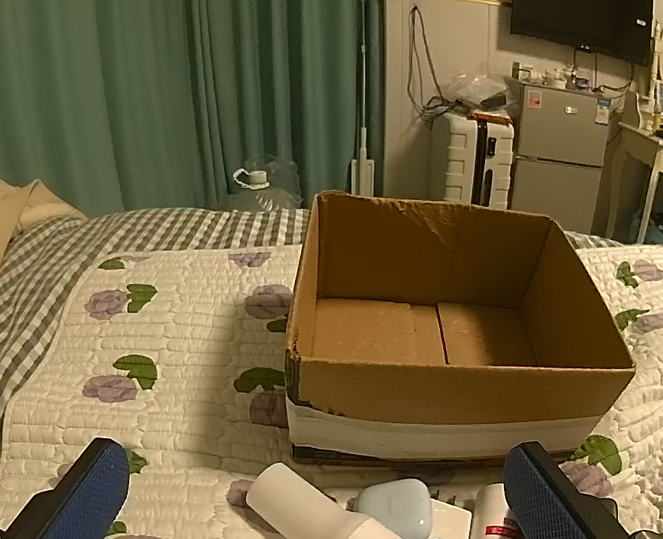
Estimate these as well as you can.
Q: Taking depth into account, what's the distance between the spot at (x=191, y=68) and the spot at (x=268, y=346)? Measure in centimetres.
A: It's about 199.9 cm.
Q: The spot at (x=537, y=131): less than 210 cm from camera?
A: yep
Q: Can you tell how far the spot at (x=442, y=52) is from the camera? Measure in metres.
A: Roughly 1.873 m.
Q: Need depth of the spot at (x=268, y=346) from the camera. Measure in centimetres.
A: Somewhere near 38.9 cm.
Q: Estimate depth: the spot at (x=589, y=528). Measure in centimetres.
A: I'd estimate 6.5 cm.
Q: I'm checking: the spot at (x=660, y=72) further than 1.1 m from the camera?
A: yep
